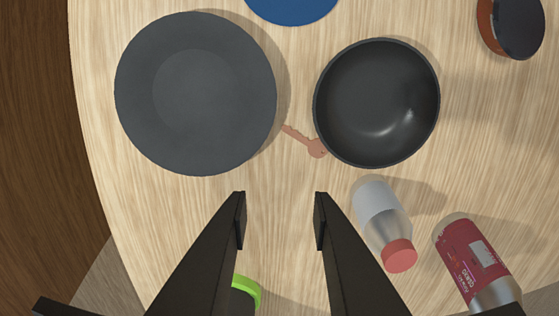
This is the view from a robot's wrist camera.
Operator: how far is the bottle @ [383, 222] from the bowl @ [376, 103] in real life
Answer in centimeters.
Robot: roughly 11.2 centimeters
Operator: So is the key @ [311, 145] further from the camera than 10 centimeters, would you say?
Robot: yes
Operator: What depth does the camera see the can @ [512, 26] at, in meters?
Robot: roughly 0.187 meters
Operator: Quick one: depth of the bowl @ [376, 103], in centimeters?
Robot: roughly 25.9 centimeters
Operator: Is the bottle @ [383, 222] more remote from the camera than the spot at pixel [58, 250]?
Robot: no
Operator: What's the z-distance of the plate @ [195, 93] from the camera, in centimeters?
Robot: roughly 25.4 centimeters
